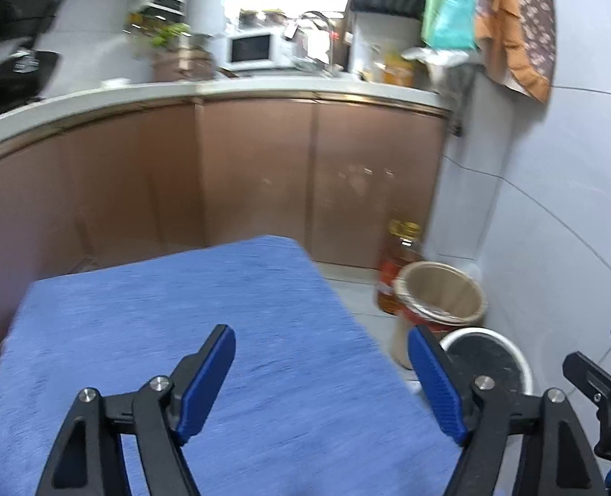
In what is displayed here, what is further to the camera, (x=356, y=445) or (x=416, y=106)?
(x=416, y=106)

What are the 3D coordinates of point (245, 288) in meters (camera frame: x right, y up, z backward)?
(-0.089, -0.060, -0.400)

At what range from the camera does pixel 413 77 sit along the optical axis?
3.485ft

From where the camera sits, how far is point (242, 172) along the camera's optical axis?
3.218ft

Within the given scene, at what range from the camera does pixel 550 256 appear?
418 mm

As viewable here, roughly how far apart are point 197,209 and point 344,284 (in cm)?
67.7

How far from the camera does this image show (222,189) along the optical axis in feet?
3.384

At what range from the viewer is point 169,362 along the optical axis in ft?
0.907

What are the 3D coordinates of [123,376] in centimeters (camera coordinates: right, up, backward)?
(-21.7, -14.9, -24.7)

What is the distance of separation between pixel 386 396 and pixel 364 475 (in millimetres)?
93

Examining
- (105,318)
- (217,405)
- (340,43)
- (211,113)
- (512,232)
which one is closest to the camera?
(217,405)

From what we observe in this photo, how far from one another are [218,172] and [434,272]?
2.810 feet

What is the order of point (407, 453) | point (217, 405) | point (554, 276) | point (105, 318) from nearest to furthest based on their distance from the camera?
point (407, 453) < point (217, 405) < point (105, 318) < point (554, 276)

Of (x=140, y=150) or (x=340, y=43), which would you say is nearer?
(x=140, y=150)

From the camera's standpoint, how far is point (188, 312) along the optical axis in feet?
1.141

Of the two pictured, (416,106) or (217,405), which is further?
(416,106)

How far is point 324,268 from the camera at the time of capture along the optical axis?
3.723ft

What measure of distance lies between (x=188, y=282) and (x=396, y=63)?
1.294m

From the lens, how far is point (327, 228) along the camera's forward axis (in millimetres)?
1041

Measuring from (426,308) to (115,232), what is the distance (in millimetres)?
839

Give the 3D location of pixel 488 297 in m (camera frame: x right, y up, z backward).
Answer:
(0.545, -0.148, -0.680)

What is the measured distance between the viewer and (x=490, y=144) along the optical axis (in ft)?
2.003

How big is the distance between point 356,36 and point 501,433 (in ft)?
4.992
